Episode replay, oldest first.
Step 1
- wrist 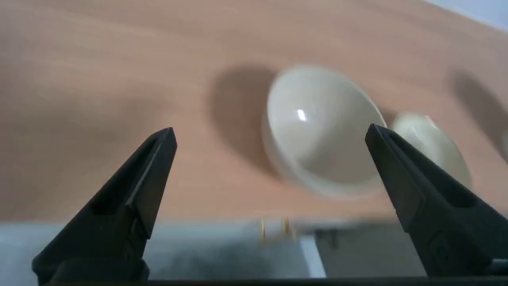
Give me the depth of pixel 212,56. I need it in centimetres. Relative to the camera, pixel 212,56 sits at a depth of 30.9 cm.
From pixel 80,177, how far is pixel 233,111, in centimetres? The segment joining pixel 80,177 and pixel 233,111 has a length of 16.6 cm.
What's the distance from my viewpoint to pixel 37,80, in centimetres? Along the camera's viewing axis, pixel 37,80 is 23.3 cm out.
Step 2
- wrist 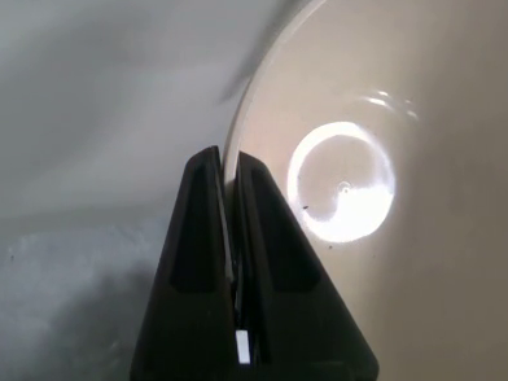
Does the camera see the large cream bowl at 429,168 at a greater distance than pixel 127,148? No
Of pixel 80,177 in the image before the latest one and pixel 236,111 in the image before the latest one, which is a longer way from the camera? Between pixel 80,177 in the image before the latest one and pixel 236,111 in the image before the latest one, the one lying at greater depth is pixel 236,111 in the image before the latest one.
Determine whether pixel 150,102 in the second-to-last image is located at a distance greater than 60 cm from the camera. No
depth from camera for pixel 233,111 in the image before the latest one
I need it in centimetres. The depth of pixel 233,111 in the image before the latest one is 30.3 cm.
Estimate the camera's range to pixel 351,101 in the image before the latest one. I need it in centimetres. Looking through the camera, pixel 351,101 in the image before the latest one is about 30.1 cm away.
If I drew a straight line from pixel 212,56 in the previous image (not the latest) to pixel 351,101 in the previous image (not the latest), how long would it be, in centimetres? The vector from pixel 212,56 in the previous image (not the latest) to pixel 351,101 in the previous image (not the latest) has a length of 17.2 cm.
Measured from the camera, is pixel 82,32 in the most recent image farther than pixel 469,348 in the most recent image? Yes
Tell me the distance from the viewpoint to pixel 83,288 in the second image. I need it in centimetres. The z-distance from the camera to pixel 83,288 in the second image is 71.5 cm.
